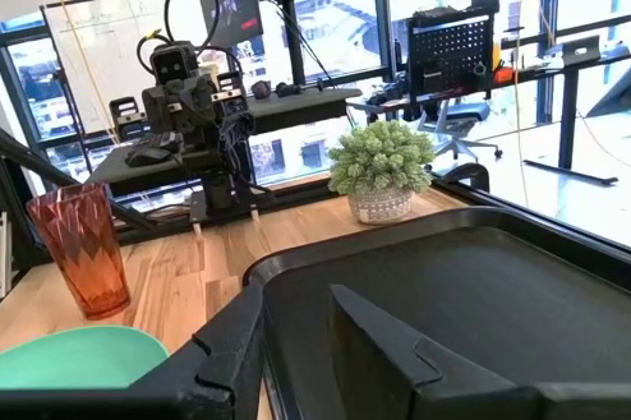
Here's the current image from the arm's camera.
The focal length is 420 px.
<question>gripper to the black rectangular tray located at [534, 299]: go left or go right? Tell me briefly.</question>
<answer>right</answer>
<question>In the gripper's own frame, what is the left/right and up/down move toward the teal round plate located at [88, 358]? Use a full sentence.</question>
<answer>186 mm to the left and 214 mm down should do it.</answer>
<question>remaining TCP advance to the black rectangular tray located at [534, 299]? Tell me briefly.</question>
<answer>The black rectangular tray located at [534, 299]: 247 mm.</answer>
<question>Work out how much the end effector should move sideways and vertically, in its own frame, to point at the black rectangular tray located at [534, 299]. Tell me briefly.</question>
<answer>You'd move 249 mm to the right and 143 mm down.</answer>
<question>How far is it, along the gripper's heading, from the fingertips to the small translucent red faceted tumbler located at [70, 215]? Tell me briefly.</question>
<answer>363 mm in the pointing direction.</answer>
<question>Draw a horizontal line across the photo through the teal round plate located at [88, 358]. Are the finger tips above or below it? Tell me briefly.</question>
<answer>The finger tips appear above the teal round plate located at [88, 358] in the photo.</answer>
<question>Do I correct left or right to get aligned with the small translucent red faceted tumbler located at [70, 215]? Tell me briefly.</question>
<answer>Left!</answer>
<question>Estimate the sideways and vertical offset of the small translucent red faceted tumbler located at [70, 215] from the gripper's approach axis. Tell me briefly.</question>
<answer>Move 233 mm to the left and 98 mm down.</answer>
